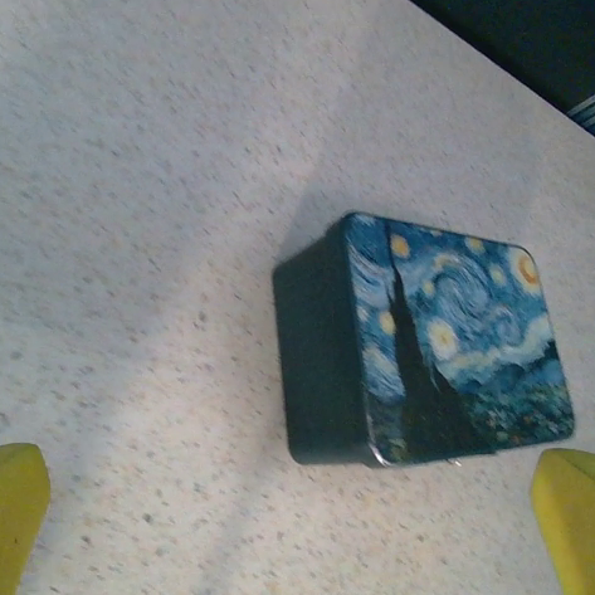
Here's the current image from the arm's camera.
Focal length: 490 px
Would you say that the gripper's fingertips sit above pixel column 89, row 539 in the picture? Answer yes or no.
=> Yes.
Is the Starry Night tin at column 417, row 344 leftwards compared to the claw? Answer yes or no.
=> no
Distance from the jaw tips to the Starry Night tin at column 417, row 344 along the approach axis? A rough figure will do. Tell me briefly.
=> Approx. 6 in.
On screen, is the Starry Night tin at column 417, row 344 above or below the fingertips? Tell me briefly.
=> In the camera image, the Starry Night tin at column 417, row 344 is above the fingertips.
